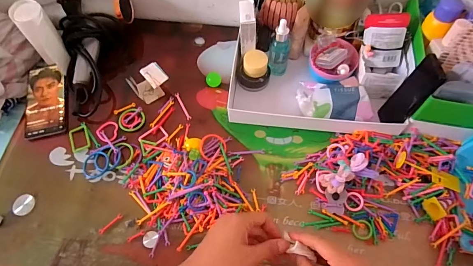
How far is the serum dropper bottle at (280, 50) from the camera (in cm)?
59.6
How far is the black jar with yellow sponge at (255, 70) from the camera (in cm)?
61.3
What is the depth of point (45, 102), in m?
0.615
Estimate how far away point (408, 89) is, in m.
0.517
